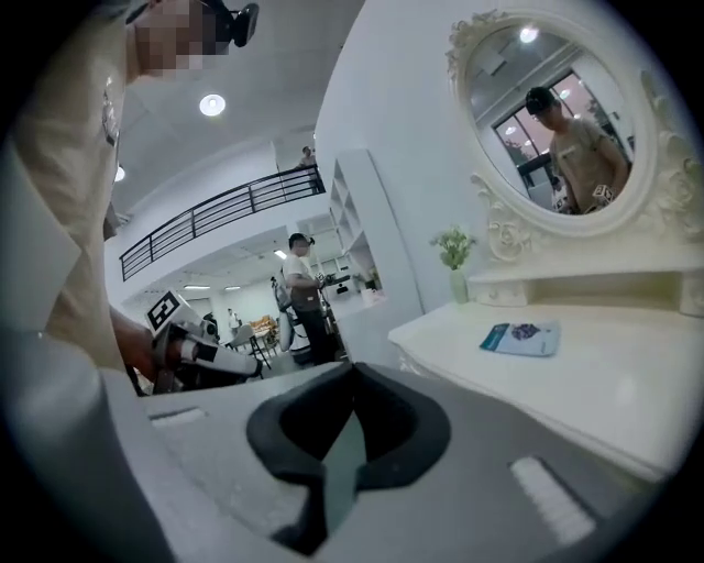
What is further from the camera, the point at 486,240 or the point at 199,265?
the point at 199,265

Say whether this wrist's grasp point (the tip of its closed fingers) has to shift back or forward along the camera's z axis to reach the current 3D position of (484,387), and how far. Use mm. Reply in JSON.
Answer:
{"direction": "forward", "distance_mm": 87}

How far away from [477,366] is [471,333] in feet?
0.432

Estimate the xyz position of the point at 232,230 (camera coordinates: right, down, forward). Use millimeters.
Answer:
(-2537, -1075, 3015)

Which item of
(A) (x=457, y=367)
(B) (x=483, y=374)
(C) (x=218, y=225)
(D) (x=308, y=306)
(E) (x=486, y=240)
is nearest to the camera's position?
(B) (x=483, y=374)

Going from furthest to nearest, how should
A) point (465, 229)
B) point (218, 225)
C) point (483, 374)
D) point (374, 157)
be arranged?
point (218, 225) → point (374, 157) → point (465, 229) → point (483, 374)

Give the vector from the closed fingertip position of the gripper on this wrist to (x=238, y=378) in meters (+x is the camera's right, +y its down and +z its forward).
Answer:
(-0.128, 0.064, 0.051)

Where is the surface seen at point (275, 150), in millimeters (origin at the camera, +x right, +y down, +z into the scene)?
(-1965, -3381, 3407)

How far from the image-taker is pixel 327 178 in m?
2.802

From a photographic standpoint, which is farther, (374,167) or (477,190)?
(374,167)

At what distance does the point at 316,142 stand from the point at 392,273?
3234mm

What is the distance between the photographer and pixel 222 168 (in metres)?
3.124

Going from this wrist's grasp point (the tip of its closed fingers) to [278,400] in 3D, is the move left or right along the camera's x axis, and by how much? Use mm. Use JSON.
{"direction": "left", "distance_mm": 22}

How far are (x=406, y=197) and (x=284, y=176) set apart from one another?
3654 mm

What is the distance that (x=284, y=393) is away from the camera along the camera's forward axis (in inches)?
2.42

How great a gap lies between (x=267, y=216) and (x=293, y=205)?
58.3cm

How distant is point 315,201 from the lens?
331.7 cm

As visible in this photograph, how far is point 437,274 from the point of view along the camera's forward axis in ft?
2.981

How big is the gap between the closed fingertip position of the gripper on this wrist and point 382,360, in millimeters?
1170

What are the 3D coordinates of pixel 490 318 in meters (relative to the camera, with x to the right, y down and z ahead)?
(0.380, 0.104, 0.371)

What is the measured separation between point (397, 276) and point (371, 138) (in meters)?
1.070

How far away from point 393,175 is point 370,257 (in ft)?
3.137

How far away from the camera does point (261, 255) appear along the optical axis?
4151 millimetres

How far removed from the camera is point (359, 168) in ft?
3.716

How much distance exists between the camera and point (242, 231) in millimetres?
3050

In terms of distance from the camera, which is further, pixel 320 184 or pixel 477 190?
pixel 320 184

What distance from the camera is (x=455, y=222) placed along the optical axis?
0.646 meters
